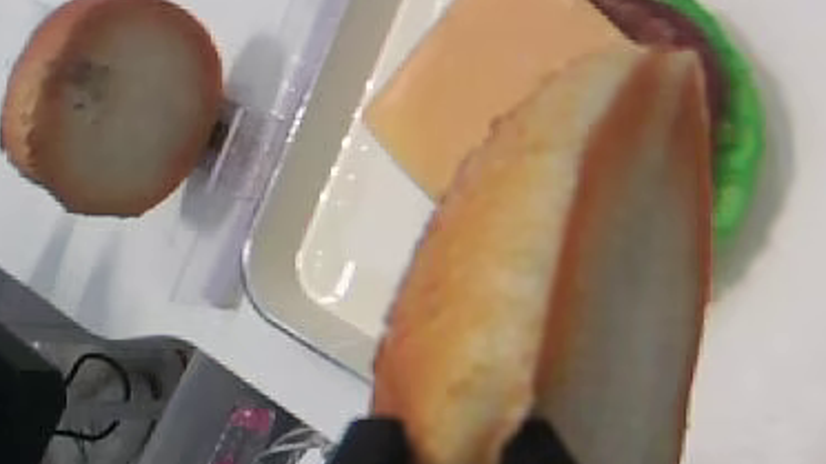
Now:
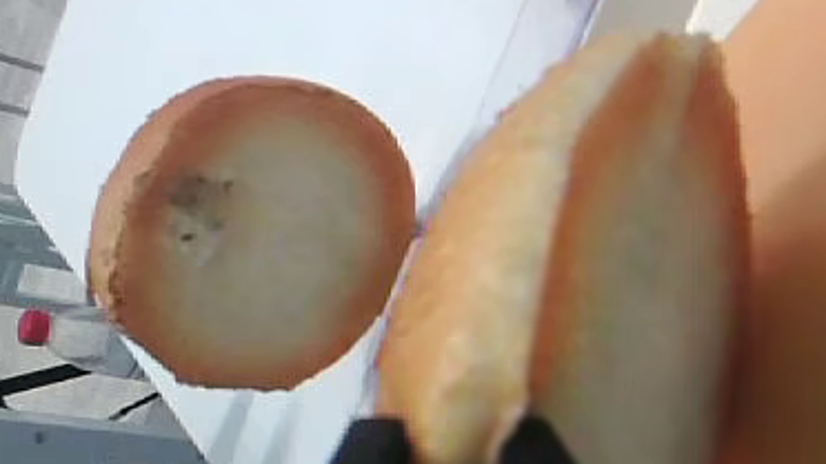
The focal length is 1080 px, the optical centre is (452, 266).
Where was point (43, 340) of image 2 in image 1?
out of view
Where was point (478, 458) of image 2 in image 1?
moved
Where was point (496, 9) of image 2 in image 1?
out of view
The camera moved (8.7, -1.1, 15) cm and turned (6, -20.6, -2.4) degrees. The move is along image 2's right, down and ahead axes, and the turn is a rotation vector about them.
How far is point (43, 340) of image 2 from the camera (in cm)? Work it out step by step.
Same point in image 1: out of view, so can't triangulate
Depth by eye ≈ 96.7 cm
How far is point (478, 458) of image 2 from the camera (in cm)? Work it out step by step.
Same point in image 1: it moved, so can't triangulate
Depth by eye ≈ 10.7 cm
